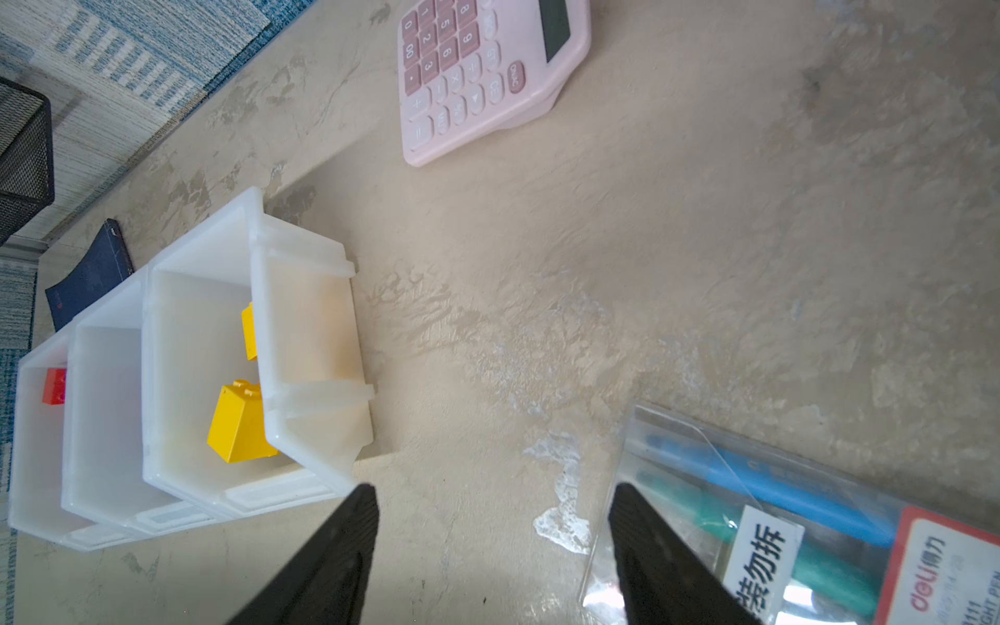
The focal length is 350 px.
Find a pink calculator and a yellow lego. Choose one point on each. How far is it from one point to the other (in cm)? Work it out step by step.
Pink calculator: at (491, 57), depth: about 21.8 cm
Yellow lego: at (237, 439), depth: about 22.7 cm
Offset across the image: about 27.8 cm
Depth offset = 22.7 - 21.8 = 0.9 cm
Straight-line distance = sqrt(offset across the image^2 + depth offset^2) = sqrt(27.8^2 + 0.9^2) = 27.8 cm
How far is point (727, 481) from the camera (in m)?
0.15
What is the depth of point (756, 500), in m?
0.15
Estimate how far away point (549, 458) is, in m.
0.20
